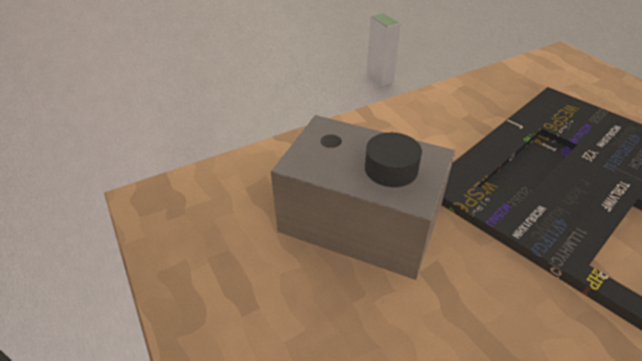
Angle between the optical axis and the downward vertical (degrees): 47
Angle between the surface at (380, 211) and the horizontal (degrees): 89
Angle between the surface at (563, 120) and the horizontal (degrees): 0
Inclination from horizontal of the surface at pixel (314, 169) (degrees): 0
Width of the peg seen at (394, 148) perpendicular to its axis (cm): 4
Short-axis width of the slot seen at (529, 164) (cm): 3
